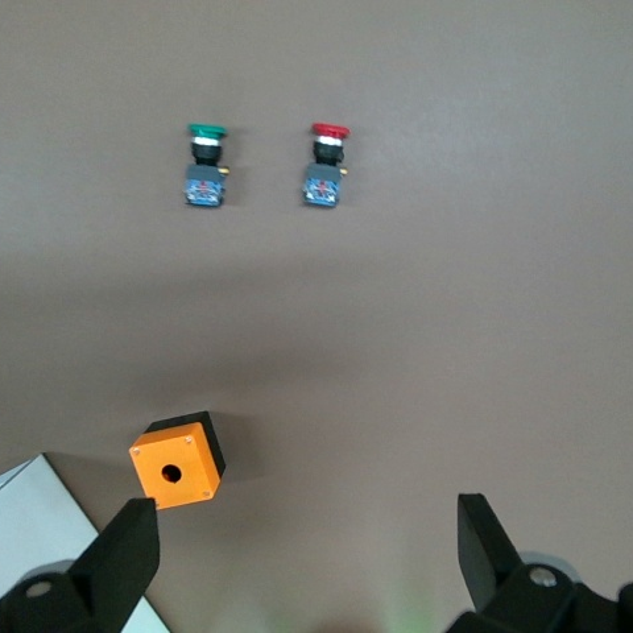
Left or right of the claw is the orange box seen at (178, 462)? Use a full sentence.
To center on the orange box seen at (178, 462), the arm must translate left.
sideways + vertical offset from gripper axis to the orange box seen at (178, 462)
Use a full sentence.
To center the orange box seen at (178, 462) on the tool axis, the gripper moves 15.9 centimeters left and 13.5 centimeters down.
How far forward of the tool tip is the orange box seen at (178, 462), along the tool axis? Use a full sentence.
To be level with the orange box seen at (178, 462), the gripper must still advance 36.4 centimeters.
